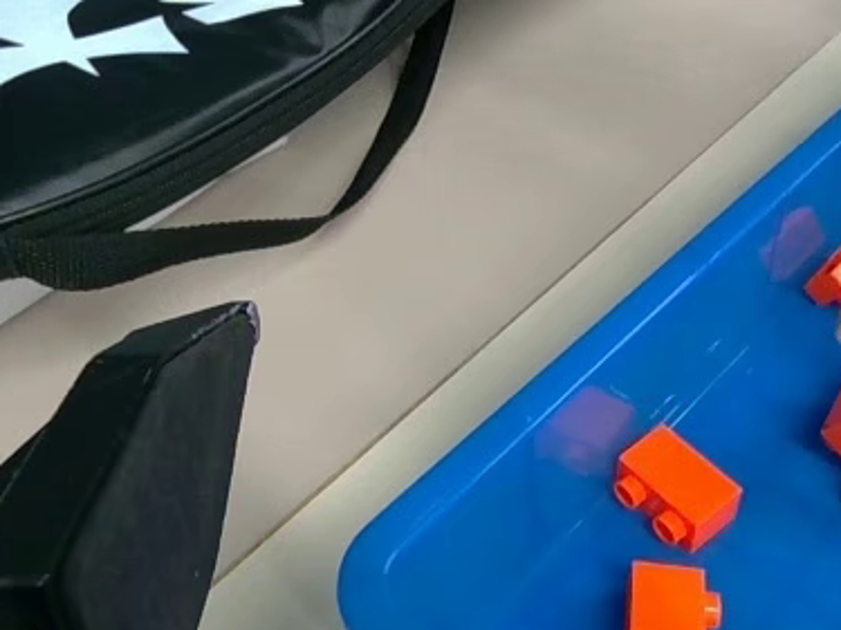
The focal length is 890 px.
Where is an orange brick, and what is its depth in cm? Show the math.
Location: (667, 478)
Endpoints: (629, 449), (721, 530)
Span in the image = √((721 − 629)² + (530 − 449)²) = 123 px
Real span ≈ 3.2 cm
Distance from the camera = focal length × real span ÷ span in the image = 890 × 3.2 ÷ 123 = 23.2 cm
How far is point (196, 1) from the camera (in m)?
0.290
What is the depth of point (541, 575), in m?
0.230
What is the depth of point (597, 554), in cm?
23.4
